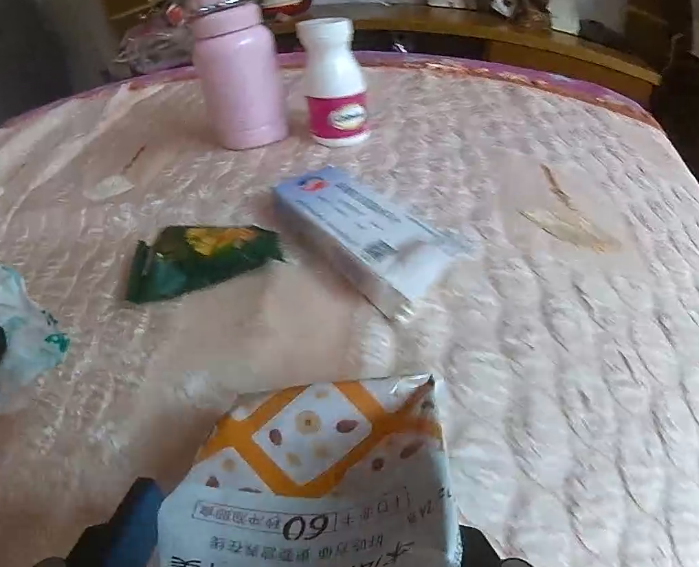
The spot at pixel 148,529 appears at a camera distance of 8 cm.
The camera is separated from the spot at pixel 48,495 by 14 cm.
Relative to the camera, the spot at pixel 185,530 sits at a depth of 9 cm.
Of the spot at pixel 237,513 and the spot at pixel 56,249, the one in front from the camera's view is the spot at pixel 237,513.
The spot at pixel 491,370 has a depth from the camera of 18 cm.
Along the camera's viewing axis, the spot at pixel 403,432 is 12 cm out.
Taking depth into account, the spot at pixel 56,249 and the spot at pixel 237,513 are 30 cm apart.
